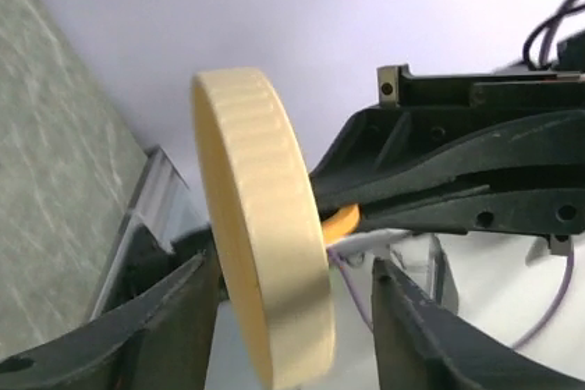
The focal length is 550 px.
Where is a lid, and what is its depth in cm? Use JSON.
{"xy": [269, 227], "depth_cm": 14.4}
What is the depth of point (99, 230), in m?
0.65
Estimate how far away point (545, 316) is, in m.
1.23
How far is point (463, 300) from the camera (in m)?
1.21
